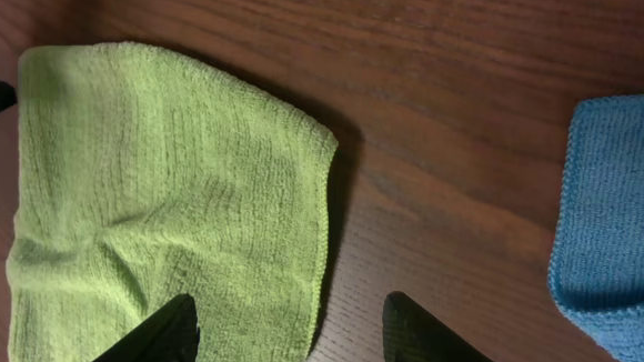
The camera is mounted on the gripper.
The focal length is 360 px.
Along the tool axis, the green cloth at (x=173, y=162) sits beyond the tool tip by 159 millimeters.
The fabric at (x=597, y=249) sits 140 millimeters from the gripper's fingertips.
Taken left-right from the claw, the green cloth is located 77 millimeters left.
